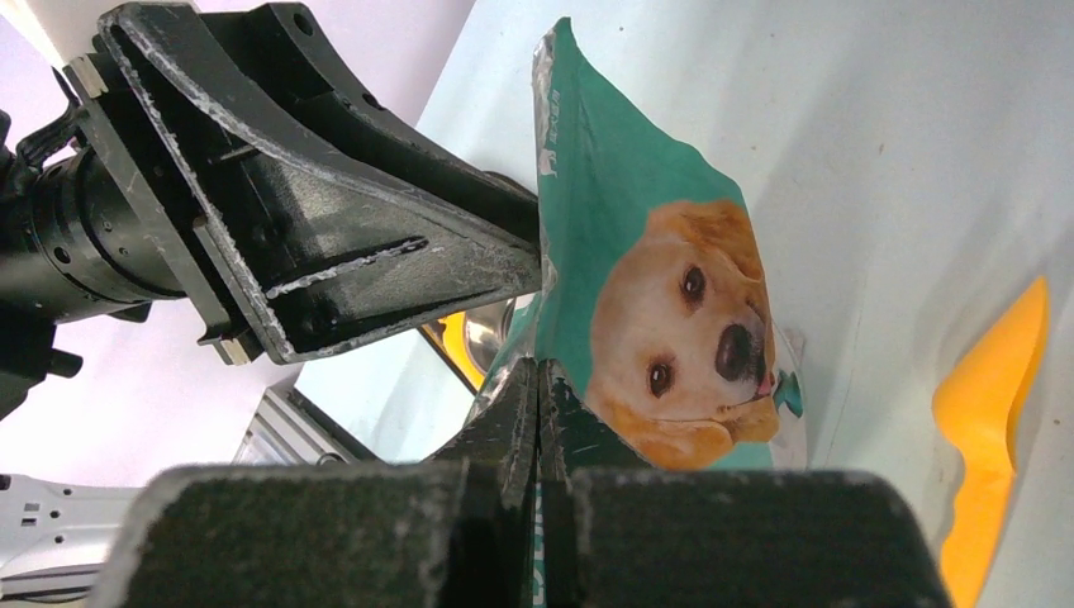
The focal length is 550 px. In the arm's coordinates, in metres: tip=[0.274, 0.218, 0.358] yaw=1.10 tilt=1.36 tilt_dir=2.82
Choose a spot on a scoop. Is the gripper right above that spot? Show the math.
Scoop: at (978, 398)
Spot straight below the gripper: (793, 485)
Offset right in the picture ≈ 0.121 m
Offset up in the picture ≈ 0.037 m
Picture right, in the arm's axes = (cos(yaw), sin(yaw)) = (cos(1.10), sin(1.10)) = (0.454, 0.891)
Picture up, in the arm's axes = (-sin(yaw), cos(yaw)) = (-0.891, 0.454)
Move = offset right × picture right + offset up × picture up = 0.121 × (0.454, 0.891) + 0.037 × (-0.891, 0.454) = (0.022, 0.125) m
Target = tip + move = (0.274, 0.218) + (0.022, 0.125) = (0.296, 0.343) m
Length of the move = √(0.022² + 0.125²) = 0.127 m
Lined up (within 0.02 m)? 0.127 ≥ 0.02, so no
